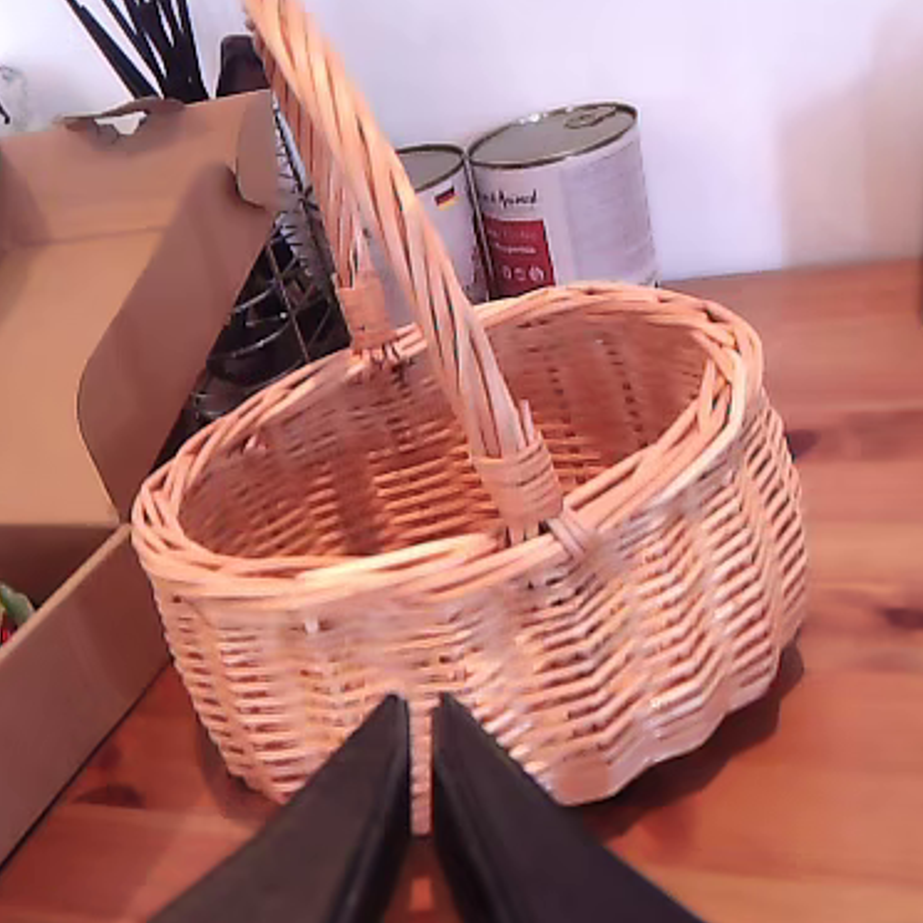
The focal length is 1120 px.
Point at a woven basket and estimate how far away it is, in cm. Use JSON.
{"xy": [462, 564], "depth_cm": 29.7}
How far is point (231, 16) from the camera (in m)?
0.72
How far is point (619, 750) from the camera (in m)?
0.33
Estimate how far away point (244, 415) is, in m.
0.42
